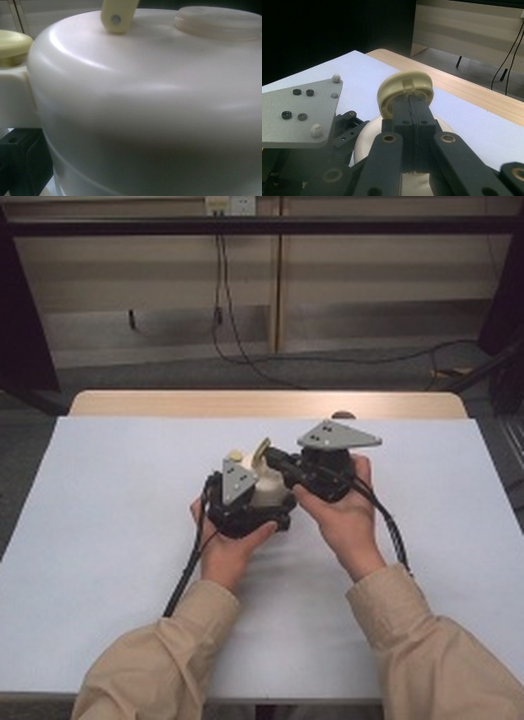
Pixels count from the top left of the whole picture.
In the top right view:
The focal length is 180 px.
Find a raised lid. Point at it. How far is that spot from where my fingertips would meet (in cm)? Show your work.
Where the fingertips would meet: at (405, 109), depth ≈ 11.2 cm
Raised lid: at (406, 85), depth ≈ 10.6 cm
Ahead = object depth − fingertip depth = 10.6 − 11.2 = -0.6 cm
Right of the fingertips ≈ 0.0 cm
Down from the fingertips ≈ -1.4 cm
Total distance = √(ahead² + right² + down²) = √((-0.6)² + 0.0² + (-1.4)²) = 1.5 cm
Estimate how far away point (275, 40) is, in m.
0.618
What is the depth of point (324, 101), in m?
0.102
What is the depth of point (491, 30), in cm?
120.8
